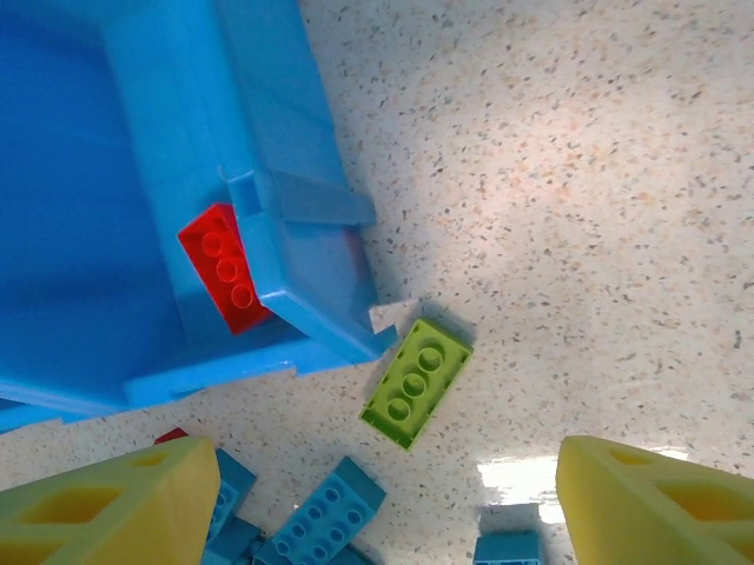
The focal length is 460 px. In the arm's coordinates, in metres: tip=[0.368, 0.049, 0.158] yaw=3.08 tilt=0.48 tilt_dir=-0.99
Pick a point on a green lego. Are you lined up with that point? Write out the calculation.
Green lego: at (430, 358)
Spot straight below the gripper: (471, 332)
Offset right in the picture ≈ -0.020 m
Offset up in the picture ≈ -0.013 m
Picture right, in the arm's axes = (cos(yaw), sin(yaw)) = (cos(3.08), sin(3.08)) = (-0.998, 0.062)
Picture up, in the arm's axes = (-sin(yaw), cos(yaw)) = (-0.062, -0.998)
Move = offset right · picture right + offset up · picture up = -0.020 · (-0.998, 0.062) + (-0.013) · (-0.062, -0.998) = (0.021, 0.012) m
Target = tip + move = (0.368, 0.049) + (0.021, 0.012) = (0.389, 0.061) m
Distance to move = √(0.021² + 0.012²) = 0.024 m
Lined up (within 0.02 m)? 0.024 ≥ 0.02, so no
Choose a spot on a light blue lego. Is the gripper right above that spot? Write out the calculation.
Light blue lego: at (503, 547)
Spot straight below the gripper: (471, 332)
Offset right in the picture ≈ 0.017 m
Offset up in the picture ≈ -0.106 m
Picture right, in the arm's axes = (cos(yaw), sin(yaw)) = (cos(3.08), sin(3.08)) = (-0.998, 0.062)
Picture up, in the arm's axes = (-sin(yaw), cos(yaw)) = (-0.062, -0.998)
Move = offset right · picture right + offset up · picture up = 0.017 · (-0.998, 0.062) + (-0.106) · (-0.062, -0.998) = (-0.010, 0.107) m
Target = tip + move = (0.368, 0.049) + (-0.010, 0.107) = (0.358, 0.156) m
Distance to move = √((-0.010)² + 0.107²) = 0.107 m
Lined up (within 0.02 m)? 0.107 ≥ 0.02, so no
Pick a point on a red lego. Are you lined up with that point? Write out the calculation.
Red lego: at (210, 240)
Spot straight below the gripper: (471, 332)
Offset right in the picture ≈ -0.135 m
Offset up in the picture ≈ 0.049 m
Picture right, in the arm's axes = (cos(yaw), sin(yaw)) = (cos(3.08), sin(3.08)) = (-0.998, 0.062)
Picture up, in the arm's axes = (-sin(yaw), cos(yaw)) = (-0.062, -0.998)
Move = offset right · picture right + offset up · picture up = -0.135 · (-0.998, 0.062) + 0.049 · (-0.062, -0.998) = (0.132, -0.057) m
Target = tip + move = (0.368, 0.049) + (0.132, -0.057) = (0.500, -0.008) m
Distance to move = √(0.132² + (-0.057)²) = 0.144 m
Lined up (within 0.02 m)? 0.144 ≥ 0.02, so no
